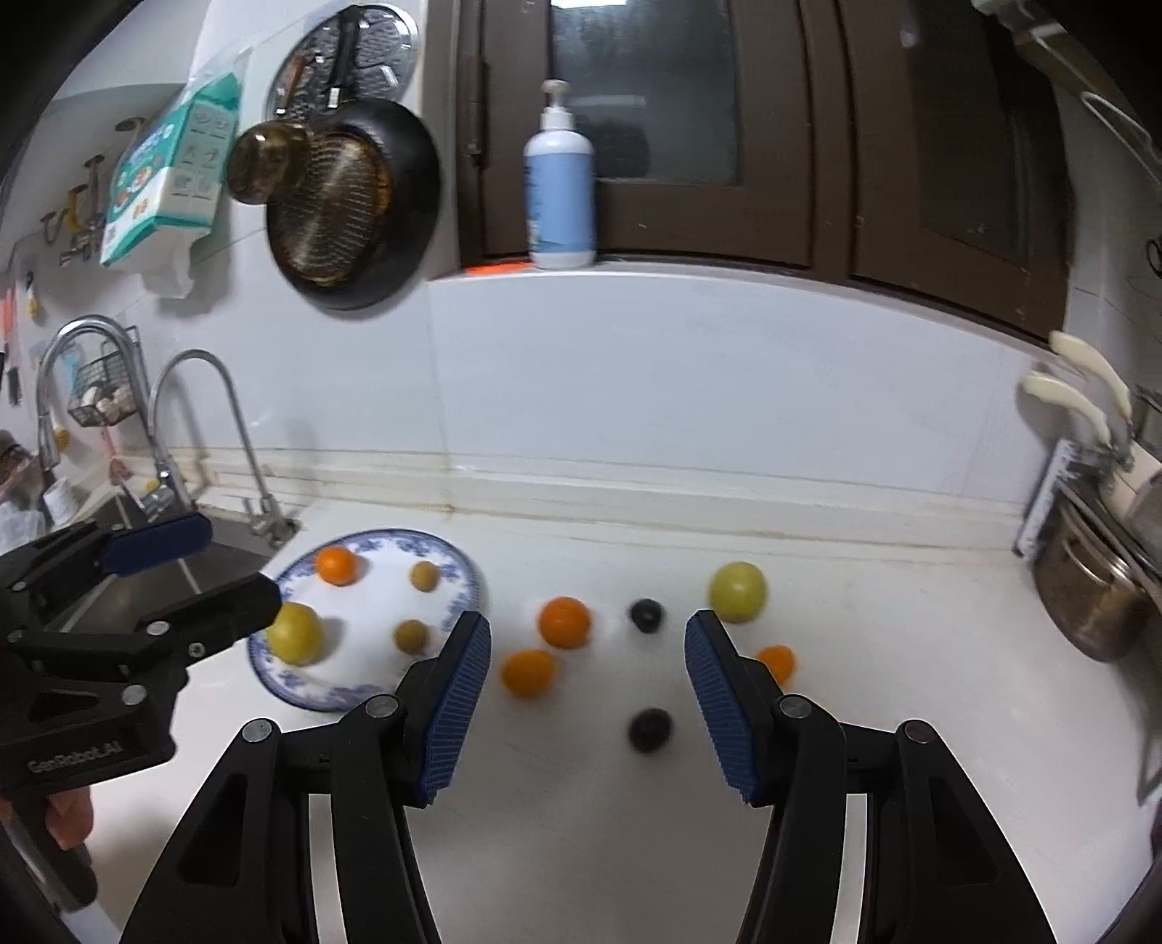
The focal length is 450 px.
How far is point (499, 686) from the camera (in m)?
0.29
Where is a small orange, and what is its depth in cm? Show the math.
Position in the image: (563, 624)
Edges: (538, 623), (590, 623)
Apparent span = 590 - 538 = 52 px
True span ≈ 3.8 cm
Distance = focal length · true span / apparent span = 450 · 3.8 / 52 = 32.9 cm
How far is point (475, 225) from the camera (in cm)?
39.1
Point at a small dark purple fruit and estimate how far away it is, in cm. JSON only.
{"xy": [651, 725], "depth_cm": 24.3}
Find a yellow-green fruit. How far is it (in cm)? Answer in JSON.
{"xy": [736, 595], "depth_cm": 32.1}
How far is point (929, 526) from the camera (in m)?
0.38
